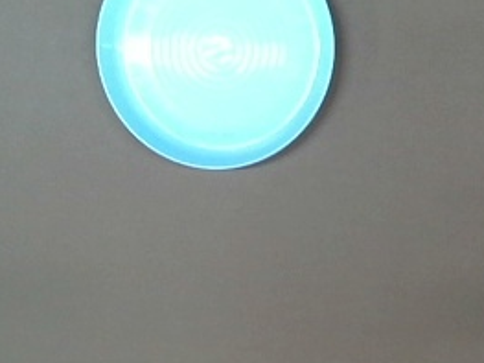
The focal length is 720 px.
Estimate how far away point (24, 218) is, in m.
0.591
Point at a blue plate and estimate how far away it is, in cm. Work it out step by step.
Location: (214, 23)
Edges: (98, 46), (334, 46)
Span in the image = 334 - 98 = 236 px
Physical span ≈ 18.2 cm
Depth = focal length · physical span / span in the image = 720 · 18.2 / 236 = 55.5 cm
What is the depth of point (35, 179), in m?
0.585
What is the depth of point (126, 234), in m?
0.587
